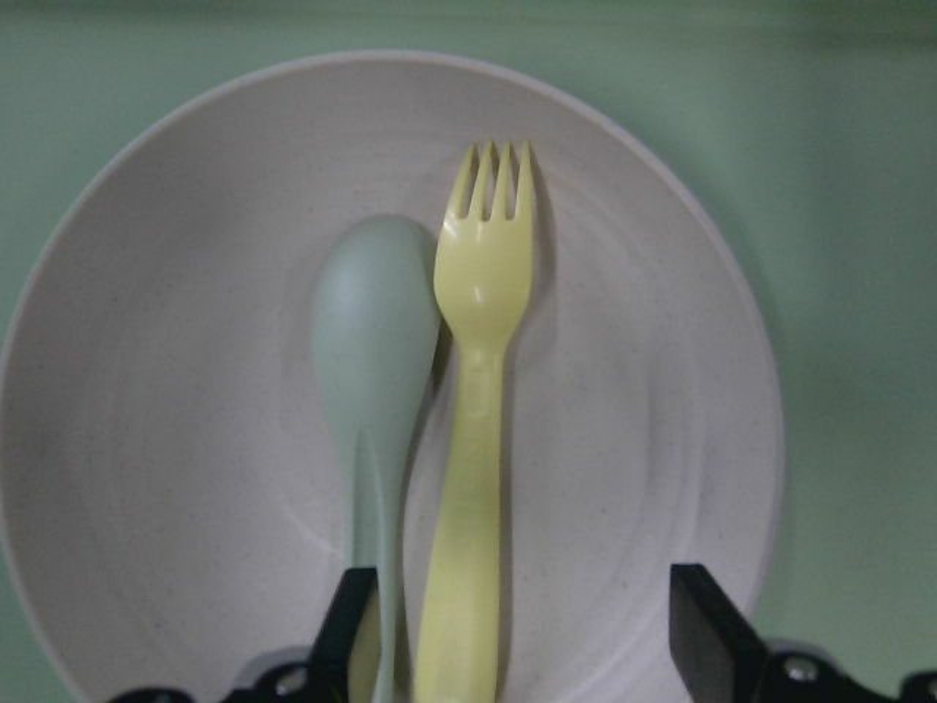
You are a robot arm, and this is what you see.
- Hey, can you tell whether the gripper is left or right of the pale green rectangular tray at (792,110) in this picture?
- left
- Horizontally in the photo, is the path from the yellow fork at (483,274) to the pale green rectangular tray at (792,110) to the right or to the left?
- right
- Up or down in the image: which way must the pale green rectangular tray at (792,110) move to reach the yellow fork at (483,274)?
- down
